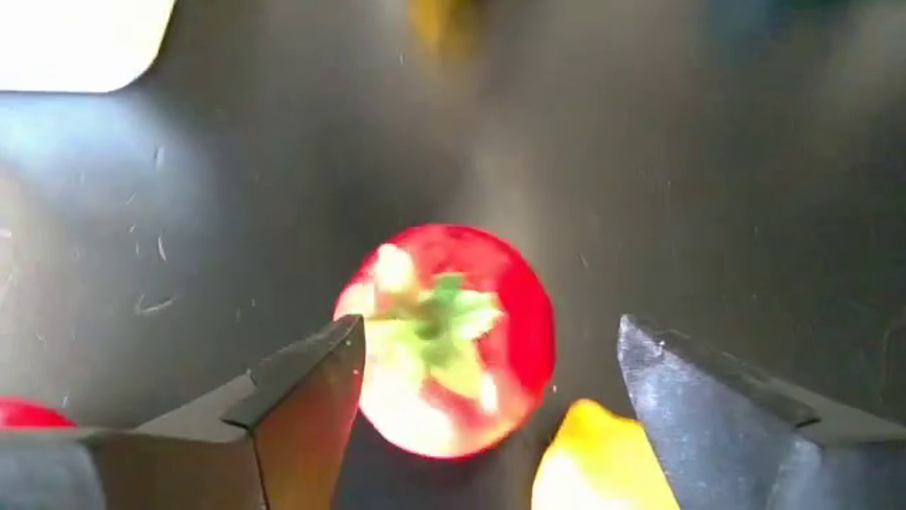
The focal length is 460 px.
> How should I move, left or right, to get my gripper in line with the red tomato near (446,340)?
left
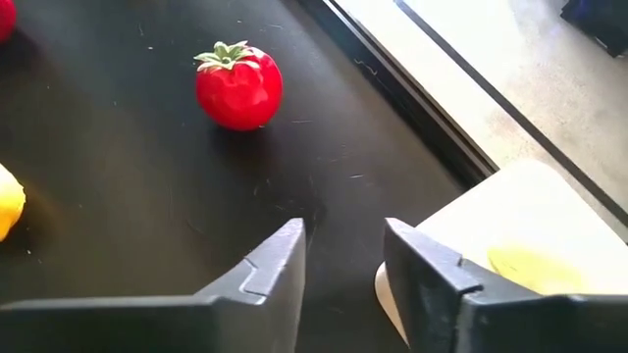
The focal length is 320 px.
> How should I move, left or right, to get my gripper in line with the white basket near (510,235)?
right
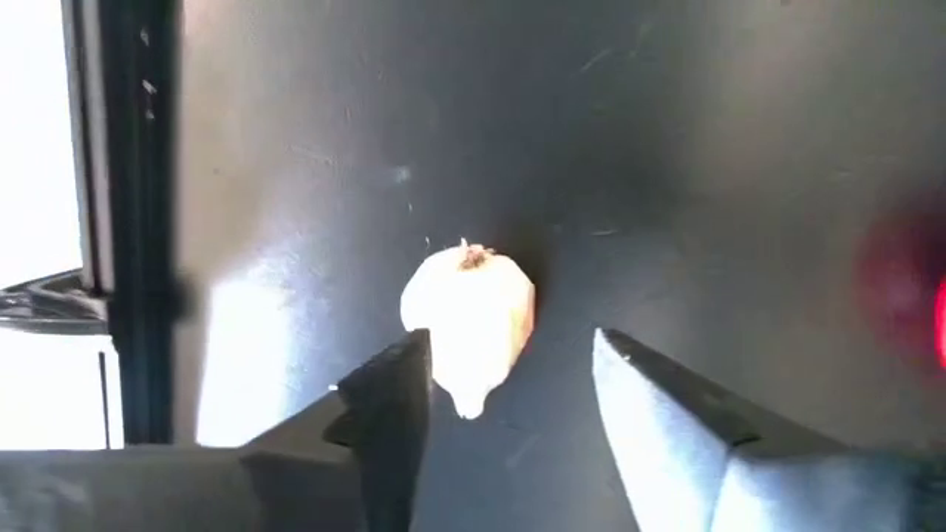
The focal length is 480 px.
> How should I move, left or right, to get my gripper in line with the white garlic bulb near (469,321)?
left
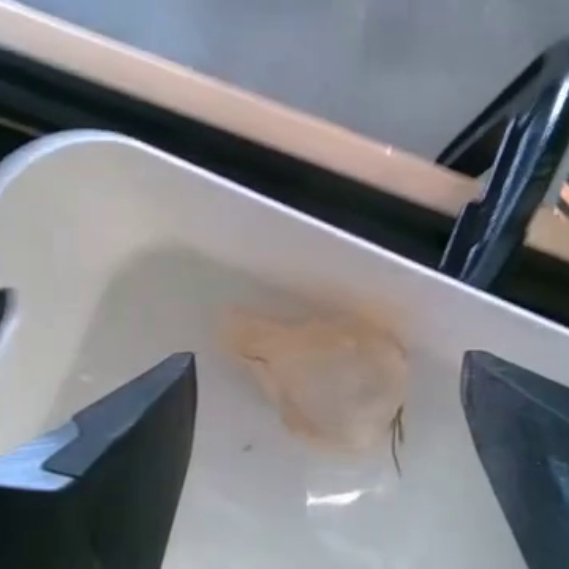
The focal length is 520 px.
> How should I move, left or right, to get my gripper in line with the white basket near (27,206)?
left
